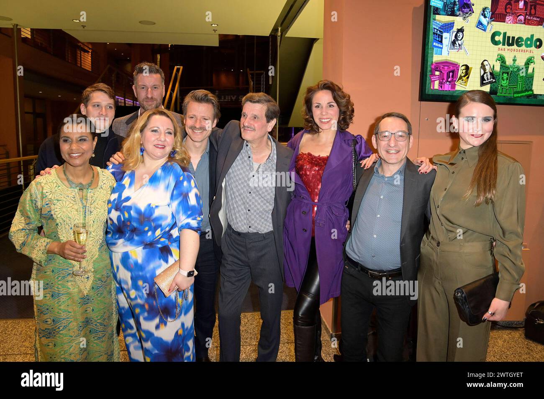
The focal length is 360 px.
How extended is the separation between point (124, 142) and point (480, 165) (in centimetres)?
212

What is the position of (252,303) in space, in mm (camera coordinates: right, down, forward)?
(-214, 1175, 4066)

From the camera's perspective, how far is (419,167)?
2303mm

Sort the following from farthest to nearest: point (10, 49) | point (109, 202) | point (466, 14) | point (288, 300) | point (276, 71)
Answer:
point (10, 49) > point (276, 71) > point (288, 300) > point (466, 14) > point (109, 202)

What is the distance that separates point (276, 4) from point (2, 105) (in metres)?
8.00

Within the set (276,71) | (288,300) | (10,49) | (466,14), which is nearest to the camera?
(466,14)

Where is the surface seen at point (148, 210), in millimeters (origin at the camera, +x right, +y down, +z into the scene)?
(-685, 61, 2002)

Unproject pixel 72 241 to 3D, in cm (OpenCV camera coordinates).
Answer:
(-105, 22, 191)

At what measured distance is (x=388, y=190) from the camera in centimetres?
223

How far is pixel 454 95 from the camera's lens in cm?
333

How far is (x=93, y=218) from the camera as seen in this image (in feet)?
6.68

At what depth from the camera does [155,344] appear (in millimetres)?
2057

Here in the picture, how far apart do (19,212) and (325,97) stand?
2.07 metres

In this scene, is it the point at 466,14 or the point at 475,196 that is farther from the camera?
the point at 466,14

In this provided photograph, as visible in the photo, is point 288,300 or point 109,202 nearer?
point 109,202

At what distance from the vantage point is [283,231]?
2570 millimetres

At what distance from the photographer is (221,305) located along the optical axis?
8.24 feet

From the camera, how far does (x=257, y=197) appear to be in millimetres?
2455

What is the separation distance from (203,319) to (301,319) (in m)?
0.82

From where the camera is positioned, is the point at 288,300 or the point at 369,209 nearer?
the point at 369,209

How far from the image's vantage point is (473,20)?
3.28 metres

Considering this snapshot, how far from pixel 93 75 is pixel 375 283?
15476 mm
